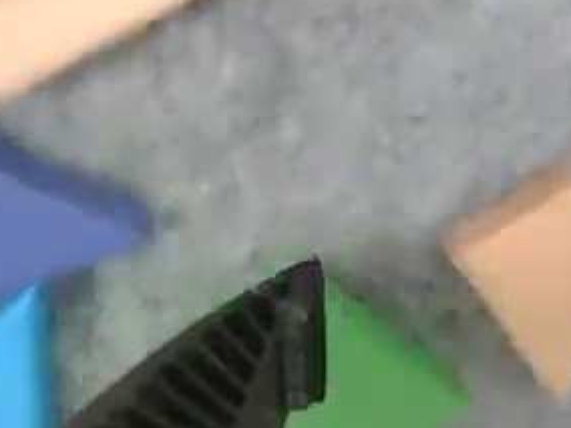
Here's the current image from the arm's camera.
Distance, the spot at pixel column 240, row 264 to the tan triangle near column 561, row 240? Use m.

0.049

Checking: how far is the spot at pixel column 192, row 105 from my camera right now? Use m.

0.128

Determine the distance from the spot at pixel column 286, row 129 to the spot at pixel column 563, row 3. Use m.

0.043

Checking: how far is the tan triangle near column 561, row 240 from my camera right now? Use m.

0.135

